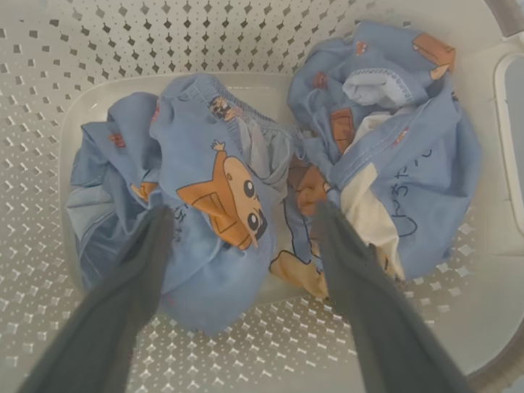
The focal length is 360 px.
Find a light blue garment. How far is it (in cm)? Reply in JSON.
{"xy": [420, 148], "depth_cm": 19.6}
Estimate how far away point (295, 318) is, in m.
0.237
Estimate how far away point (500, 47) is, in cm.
19.5
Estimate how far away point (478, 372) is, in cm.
16.5
